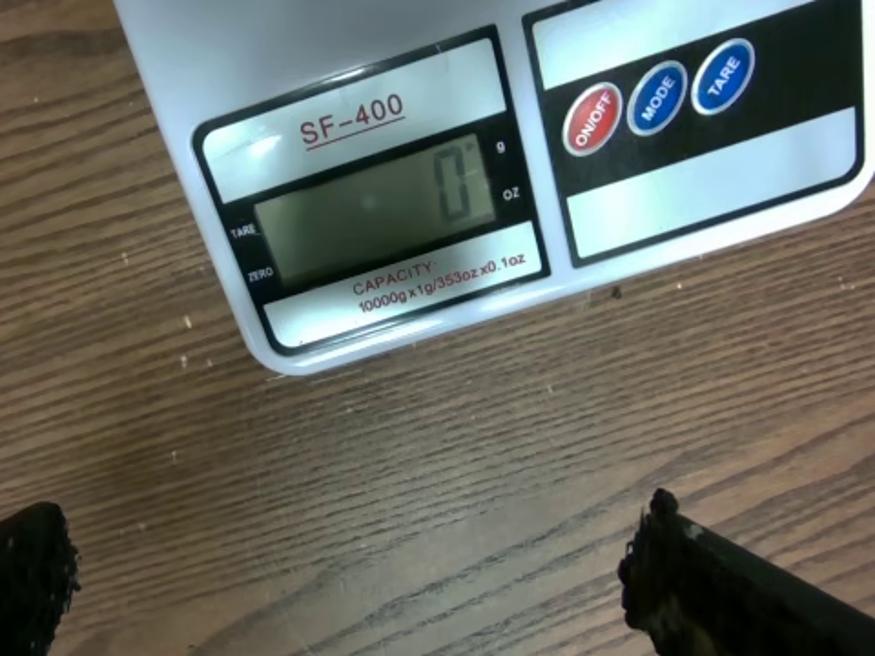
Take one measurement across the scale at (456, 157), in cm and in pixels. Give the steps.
Physical span ~ 15.4 cm
Edges: (183, 187), (864, 187)
Apparent span = 864 - 183 = 681 px
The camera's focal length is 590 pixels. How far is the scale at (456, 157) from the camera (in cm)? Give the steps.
Distance from the camera = focal length * physical span / apparent span = 590 * 15.4 / 681 = 13.3 cm
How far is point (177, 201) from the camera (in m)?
0.150
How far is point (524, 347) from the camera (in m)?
0.158
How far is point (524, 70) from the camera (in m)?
0.124
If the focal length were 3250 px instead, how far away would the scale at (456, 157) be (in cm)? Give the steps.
Distance from the camera = focal length * physical span / apparent span = 3250 * 15.4 / 681 = 73.5 cm
